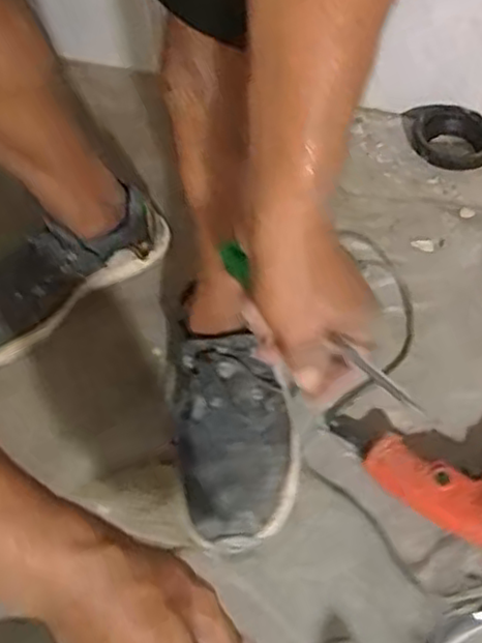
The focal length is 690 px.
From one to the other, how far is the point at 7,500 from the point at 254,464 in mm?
339

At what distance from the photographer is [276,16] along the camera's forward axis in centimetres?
33.9

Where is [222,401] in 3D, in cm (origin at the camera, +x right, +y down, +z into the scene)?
(-1.6, 7.4, 66.3)

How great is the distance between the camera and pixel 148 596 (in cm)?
37.0

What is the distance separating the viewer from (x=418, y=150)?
37.25 inches

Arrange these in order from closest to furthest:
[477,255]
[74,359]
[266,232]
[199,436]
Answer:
[266,232] → [199,436] → [74,359] → [477,255]

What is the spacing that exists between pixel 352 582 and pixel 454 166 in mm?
575

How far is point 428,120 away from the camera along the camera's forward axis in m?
0.99

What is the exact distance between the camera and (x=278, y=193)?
37.9 centimetres

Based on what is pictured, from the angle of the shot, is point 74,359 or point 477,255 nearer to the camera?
point 74,359

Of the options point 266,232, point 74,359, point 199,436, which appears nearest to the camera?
point 266,232

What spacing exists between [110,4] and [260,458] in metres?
0.72

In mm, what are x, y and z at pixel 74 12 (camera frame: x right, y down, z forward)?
(-248, -463, 1019)

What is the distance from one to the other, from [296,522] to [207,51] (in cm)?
43.5

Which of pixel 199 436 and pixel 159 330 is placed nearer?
pixel 199 436

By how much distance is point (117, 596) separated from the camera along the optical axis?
365 mm

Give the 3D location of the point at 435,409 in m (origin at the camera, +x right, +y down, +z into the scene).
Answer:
(0.206, 0.091, 0.732)

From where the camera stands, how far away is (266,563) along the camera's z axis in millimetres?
655

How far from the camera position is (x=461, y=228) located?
2.907 feet

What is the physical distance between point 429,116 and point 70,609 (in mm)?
850

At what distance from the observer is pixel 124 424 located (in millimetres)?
730

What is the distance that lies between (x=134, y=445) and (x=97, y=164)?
0.991ft
